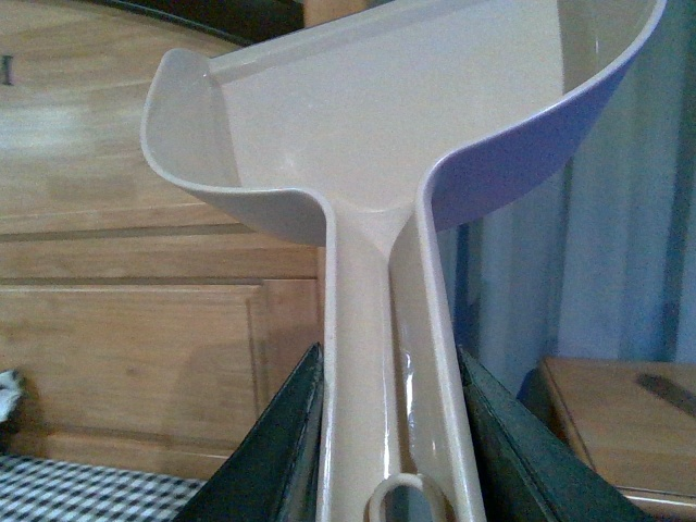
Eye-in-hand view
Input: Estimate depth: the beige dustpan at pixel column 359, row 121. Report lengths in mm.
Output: 233 millimeters
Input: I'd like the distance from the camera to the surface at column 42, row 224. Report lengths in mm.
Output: 600 millimeters
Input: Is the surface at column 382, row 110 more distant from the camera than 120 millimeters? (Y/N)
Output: Y
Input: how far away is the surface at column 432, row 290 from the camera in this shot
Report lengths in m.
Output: 0.092 meters
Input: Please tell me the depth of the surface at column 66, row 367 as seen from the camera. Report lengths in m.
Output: 0.639 meters
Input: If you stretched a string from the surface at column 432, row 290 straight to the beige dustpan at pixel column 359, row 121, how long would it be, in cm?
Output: 16.4 centimeters
